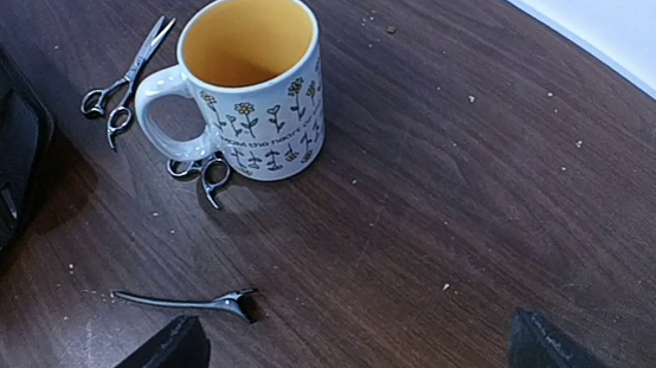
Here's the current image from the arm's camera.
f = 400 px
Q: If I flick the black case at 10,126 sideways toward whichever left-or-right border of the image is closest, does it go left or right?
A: left
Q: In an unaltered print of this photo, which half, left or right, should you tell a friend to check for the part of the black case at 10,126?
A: left
